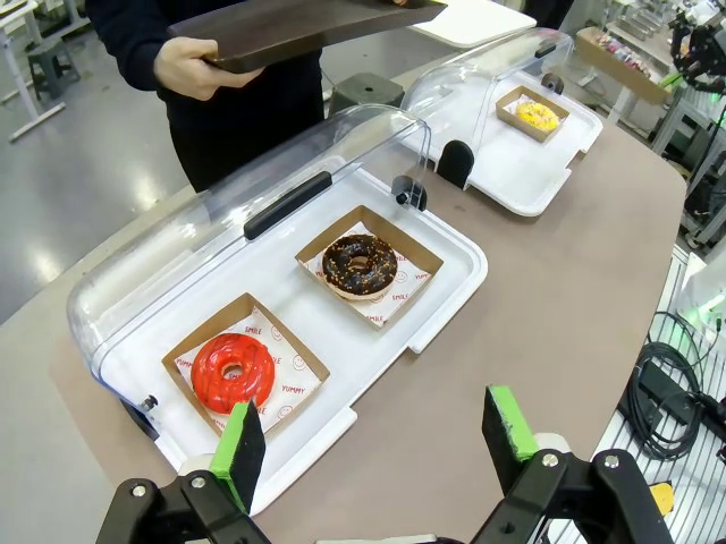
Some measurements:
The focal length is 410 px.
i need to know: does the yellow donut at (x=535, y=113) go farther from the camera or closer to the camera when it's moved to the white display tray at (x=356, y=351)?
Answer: closer
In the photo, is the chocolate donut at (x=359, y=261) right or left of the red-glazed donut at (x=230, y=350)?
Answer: right
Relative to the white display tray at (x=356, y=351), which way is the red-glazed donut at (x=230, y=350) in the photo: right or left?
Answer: left
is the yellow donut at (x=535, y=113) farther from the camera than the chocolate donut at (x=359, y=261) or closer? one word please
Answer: farther
